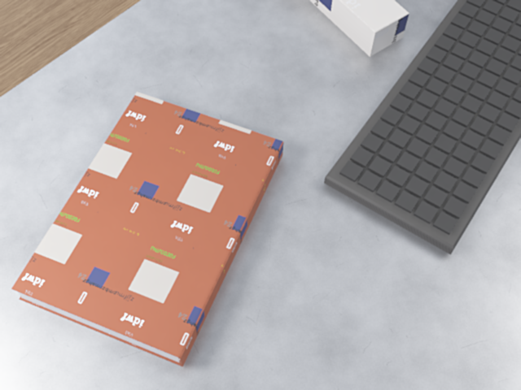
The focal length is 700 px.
distance camera to the book seen at column 152, row 227: 0.596 m
measured depth of the keyboard seen at column 442, row 126: 0.662 m
farther item, the spot at pixel column 285, row 387 vs the spot at pixel column 345, row 33: the spot at pixel column 345, row 33
estimated depth of the spot at pixel column 30, row 117: 0.682 m
lens-to-spot at pixel column 501, row 218 distance: 0.631 m
the spot at pixel column 15, row 73 camera depth: 1.626 m
Distance (the book seen at column 152, row 227, the keyboard seen at column 442, row 126): 0.288 m
the spot at pixel column 18, row 141 depth value: 0.667 m
